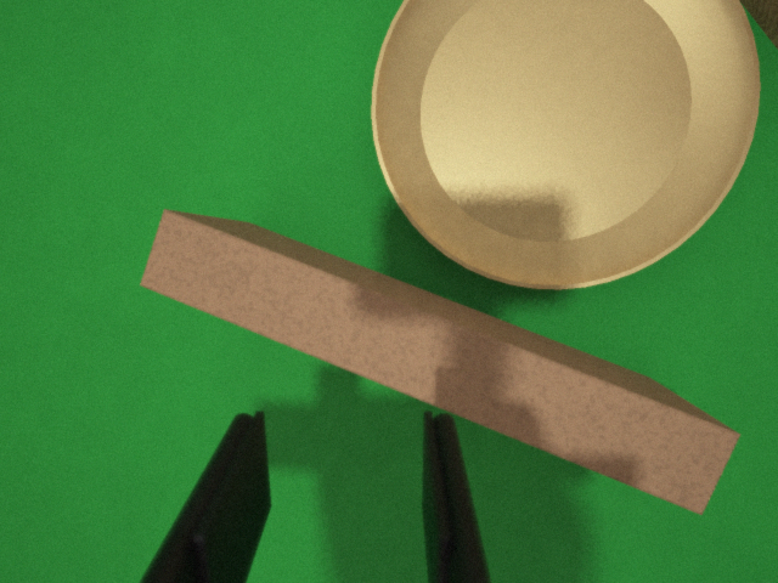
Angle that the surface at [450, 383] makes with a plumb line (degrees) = 90°
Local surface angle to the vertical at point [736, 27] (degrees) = 51°
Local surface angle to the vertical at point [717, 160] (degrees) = 59°
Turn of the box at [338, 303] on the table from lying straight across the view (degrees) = 21°
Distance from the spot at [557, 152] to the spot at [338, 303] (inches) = 4.9 inches
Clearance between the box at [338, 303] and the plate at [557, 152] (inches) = 0.6 inches
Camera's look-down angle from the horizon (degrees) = 82°
